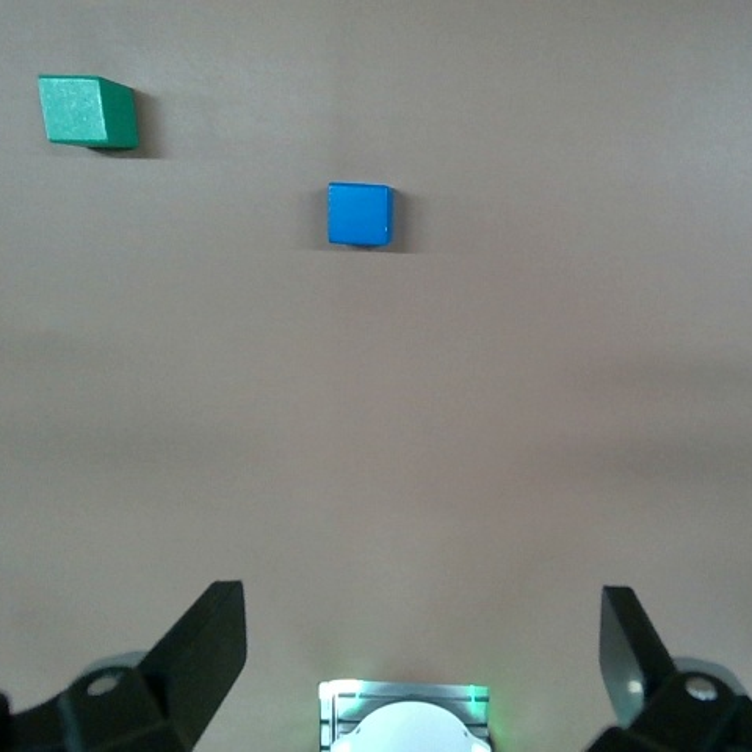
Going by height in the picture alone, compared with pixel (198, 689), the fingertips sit higher.
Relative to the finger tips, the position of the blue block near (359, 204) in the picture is higher.
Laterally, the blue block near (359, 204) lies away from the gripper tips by 7.6 centimetres to the left.
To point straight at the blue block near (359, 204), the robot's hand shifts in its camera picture up.
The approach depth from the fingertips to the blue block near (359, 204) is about 35.7 centimetres.
